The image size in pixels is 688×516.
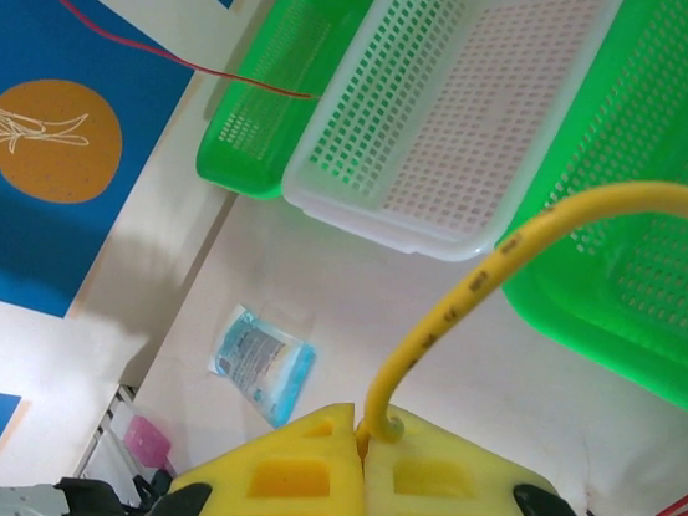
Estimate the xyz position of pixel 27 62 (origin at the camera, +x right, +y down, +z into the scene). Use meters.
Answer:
(-0.395, -0.244, 0.613)

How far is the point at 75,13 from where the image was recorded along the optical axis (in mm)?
629

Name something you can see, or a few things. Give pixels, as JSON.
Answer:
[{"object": "yellow cable", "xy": [458, 305]}]

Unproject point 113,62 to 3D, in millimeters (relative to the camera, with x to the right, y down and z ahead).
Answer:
(-315, -268, 670)

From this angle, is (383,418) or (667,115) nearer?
(383,418)

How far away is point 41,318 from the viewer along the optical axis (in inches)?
27.39

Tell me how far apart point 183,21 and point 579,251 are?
0.65 metres

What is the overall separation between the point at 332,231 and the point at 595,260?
1.003ft

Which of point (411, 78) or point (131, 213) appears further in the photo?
point (131, 213)

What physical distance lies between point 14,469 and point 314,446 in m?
0.85

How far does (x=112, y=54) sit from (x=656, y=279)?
0.69 m

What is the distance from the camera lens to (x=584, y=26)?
43.9cm

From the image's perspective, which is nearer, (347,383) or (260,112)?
(347,383)

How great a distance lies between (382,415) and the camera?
0.08m

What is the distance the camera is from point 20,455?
72.5 centimetres

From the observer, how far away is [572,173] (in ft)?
1.04

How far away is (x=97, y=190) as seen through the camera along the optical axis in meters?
0.70

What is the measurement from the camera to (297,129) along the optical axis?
713mm
